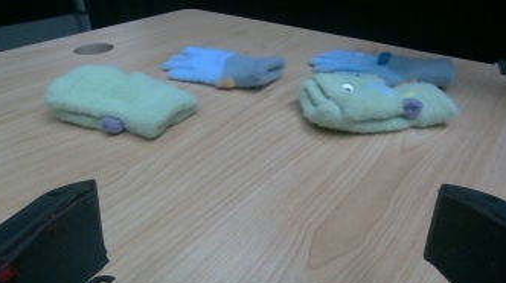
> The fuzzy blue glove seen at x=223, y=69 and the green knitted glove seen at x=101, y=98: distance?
~12.5 cm
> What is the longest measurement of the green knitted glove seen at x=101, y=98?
~11.0 cm
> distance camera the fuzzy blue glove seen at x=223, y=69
~32.6 cm
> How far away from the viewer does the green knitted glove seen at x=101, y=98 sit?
~25.6 cm
